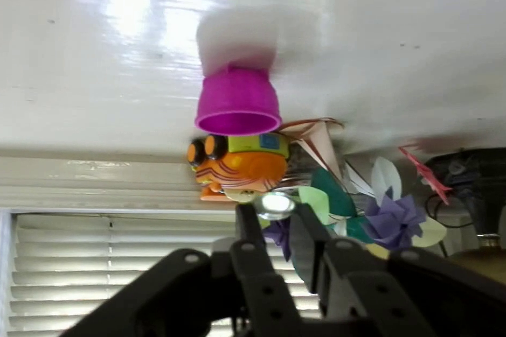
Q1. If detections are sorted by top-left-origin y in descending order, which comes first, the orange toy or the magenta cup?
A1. the orange toy

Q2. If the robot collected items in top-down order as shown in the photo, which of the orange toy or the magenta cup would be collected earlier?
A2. the magenta cup

